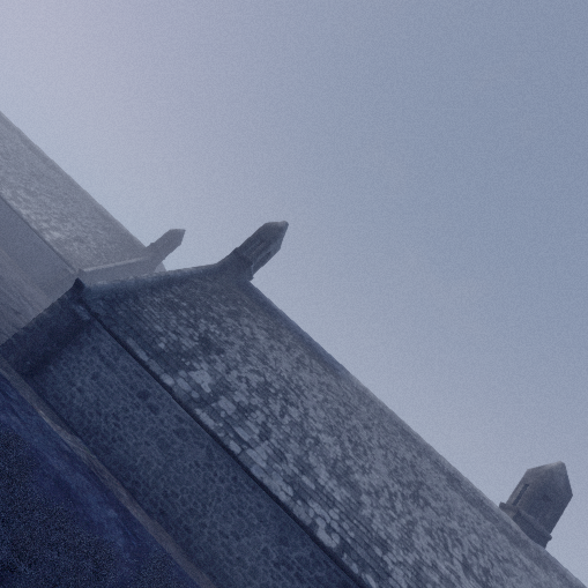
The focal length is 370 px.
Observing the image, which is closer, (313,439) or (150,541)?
(150,541)

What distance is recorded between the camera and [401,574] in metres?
11.0

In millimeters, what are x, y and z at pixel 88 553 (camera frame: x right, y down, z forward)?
(-3702, 4684, 6152)

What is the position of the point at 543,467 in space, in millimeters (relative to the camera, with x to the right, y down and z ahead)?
(12629, 8889, 18753)

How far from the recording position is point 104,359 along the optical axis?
1170 cm

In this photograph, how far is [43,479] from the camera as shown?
733 centimetres

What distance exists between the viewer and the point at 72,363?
1156cm

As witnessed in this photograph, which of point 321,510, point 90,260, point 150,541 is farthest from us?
point 90,260

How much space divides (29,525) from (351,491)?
9936 millimetres

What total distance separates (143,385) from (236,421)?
3220 millimetres

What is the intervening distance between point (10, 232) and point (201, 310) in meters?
24.9

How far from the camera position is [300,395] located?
14993mm

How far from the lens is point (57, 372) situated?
449 inches

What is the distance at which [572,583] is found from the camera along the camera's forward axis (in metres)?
16.2

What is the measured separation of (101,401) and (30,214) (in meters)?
27.9

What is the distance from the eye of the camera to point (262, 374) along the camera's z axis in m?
14.6

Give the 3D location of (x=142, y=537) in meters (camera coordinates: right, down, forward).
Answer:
(-3.81, 6.15, 8.69)

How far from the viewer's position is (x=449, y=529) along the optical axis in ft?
46.2

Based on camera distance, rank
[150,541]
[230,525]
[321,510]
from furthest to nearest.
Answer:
[321,510] > [230,525] > [150,541]

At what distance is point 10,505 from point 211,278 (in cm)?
1311

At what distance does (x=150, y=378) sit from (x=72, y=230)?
27.4m

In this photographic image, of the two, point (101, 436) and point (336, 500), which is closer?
point (101, 436)

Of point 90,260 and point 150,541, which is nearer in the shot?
point 150,541
